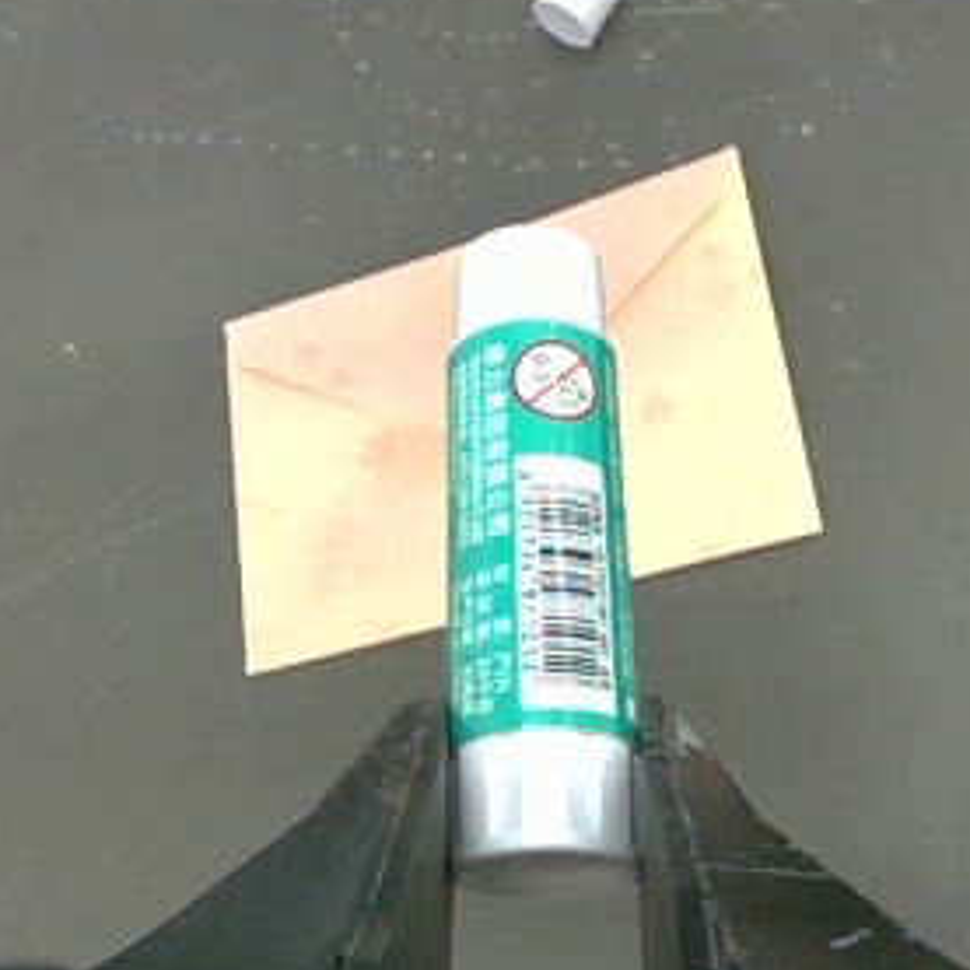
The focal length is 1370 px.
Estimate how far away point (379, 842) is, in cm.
10.5
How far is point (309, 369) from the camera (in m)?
0.40
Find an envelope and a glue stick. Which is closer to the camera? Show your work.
Envelope: at (337, 369), depth ~ 39.6 cm
Glue stick: at (541, 562), depth ~ 13.6 cm
Depths: 13.6 < 39.6
Closer: glue stick
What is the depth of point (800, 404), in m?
0.34
